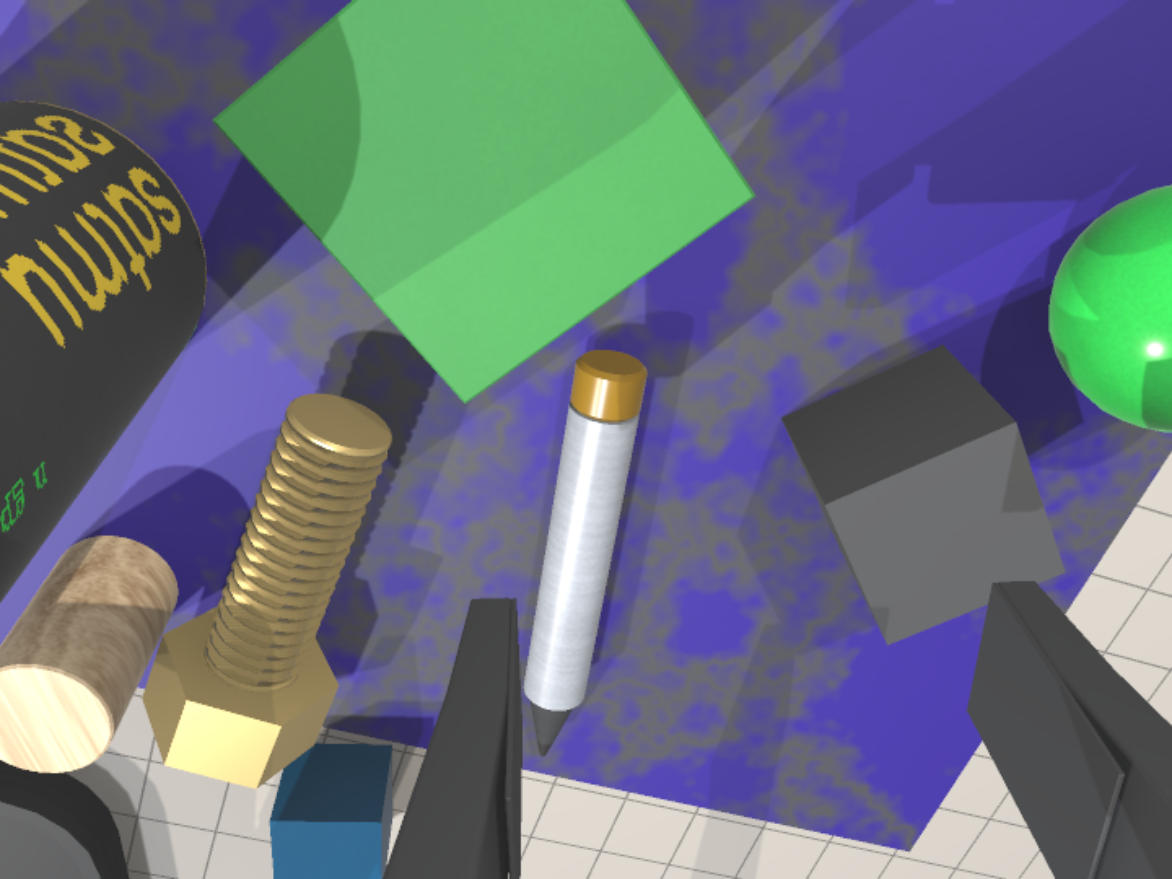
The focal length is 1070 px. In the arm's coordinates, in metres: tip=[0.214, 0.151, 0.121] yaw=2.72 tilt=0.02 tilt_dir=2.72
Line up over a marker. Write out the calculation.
Marker: pixel (581, 534)
Where the gripper would land: (684, 440)
Offset right in the picture ~ -0.022 m
Offset up in the picture ~ -0.013 m
Picture right, in the arm's axes = (cos(yaw), sin(yaw)) = (cos(2.72), sin(2.72)) = (-0.912, 0.409)
Picture up, in the arm's axes = (-sin(yaw), cos(yaw)) = (-0.409, -0.912)
Move = offset right * picture right + offset up * picture up = -0.022 * (-0.912, 0.409) + (-0.013) * (-0.409, -0.912) = (0.025, 0.003) m
New position = tip + move = (0.214, 0.151) + (0.025, 0.003) = (0.239, 0.154) m
Distance to move = sqrt(0.025**2 + 0.003**2) = 0.025 m
Lined up before the move (within 0.02 m)? 0.025 >= 0.02, so no
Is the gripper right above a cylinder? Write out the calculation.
Cylinder: pixel (82, 653)
Where the gripper would land: (684, 440)
Offset right in the picture ~ -0.111 m
Offset up in the picture ~ -0.019 m
Picture right, in the arm's axes = (cos(yaw), sin(yaw)) = (cos(2.72), sin(2.72)) = (-0.912, 0.409)
Picture up, in the arm's axes = (-sin(yaw), cos(yaw)) = (-0.409, -0.912)
Move = offset right * picture right + offset up * picture up = -0.111 * (-0.912, 0.409) + (-0.019) * (-0.409, -0.912) = (0.109, -0.028) m
New position = tip + move = (0.214, 0.151) + (0.109, -0.028) = (0.323, 0.123) m
Distance to move = sqrt(0.109**2 + (-0.028)**2) = 0.113 m
Lined up (within 0.02 m)? 0.113 >= 0.02, so no
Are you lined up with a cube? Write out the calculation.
Cube: pixel (925, 492)
Where the gripper would land: (684, 440)
Offset right in the picture ~ 0.037 m
Offset up in the picture ~ 0.007 m (as if seen from straight overhead; perspective puts the point's pixel below the landing spot)
Picture right, in the arm's axes = (cos(yaw), sin(yaw)) = (cos(2.72), sin(2.72)) = (-0.912, 0.409)
Picture up, in the arm's axes = (-sin(yaw), cos(yaw)) = (-0.409, -0.912)
Move = offset right * picture right + offset up * picture up = 0.037 * (-0.912, 0.409) + 0.007 * (-0.409, -0.912) = (-0.037, 0.009) m
New position = tip + move = (0.214, 0.151) + (-0.037, 0.009) = (0.177, 0.160) m
Distance to move = sqrt((-0.037)**2 + 0.009**2) = 0.038 m
Lined up (within 0.02 m)? 0.038 >= 0.02, so no
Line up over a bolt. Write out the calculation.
Bolt: pixel (271, 606)
Where the gripper would land: (684, 440)
Offset right in the picture ~ -0.080 m
Offset up in the picture ~ -0.019 m
Picture right, in the arm's axes = (cos(yaw), sin(yaw)) = (cos(2.72), sin(2.72)) = (-0.912, 0.409)
Picture up, in the arm's axes = (-sin(yaw), cos(yaw)) = (-0.409, -0.912)
Move = offset right * picture right + offset up * picture up = -0.080 * (-0.912, 0.409) + (-0.019) * (-0.409, -0.912) = (0.081, -0.015) m
New position = tip + move = (0.214, 0.151) + (0.081, -0.015) = (0.295, 0.136) m
Distance to move = sqrt(0.081**2 + (-0.015)**2) = 0.082 m
Lined up before the move (within 0.02 m)? 0.082 >= 0.02, so no
